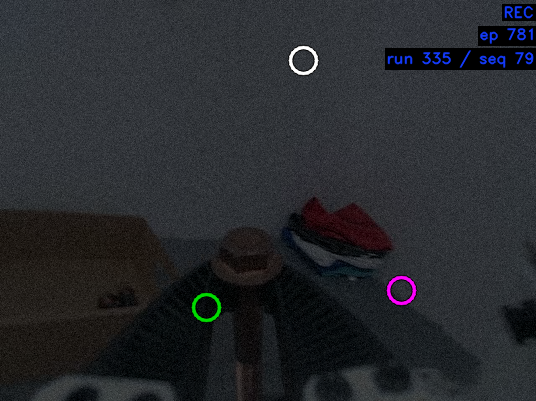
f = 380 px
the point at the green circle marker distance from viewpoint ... 10.5 centimeters
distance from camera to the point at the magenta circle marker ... 76.3 centimeters
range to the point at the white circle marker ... 64.0 centimeters
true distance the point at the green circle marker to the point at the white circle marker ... 60.3 centimeters
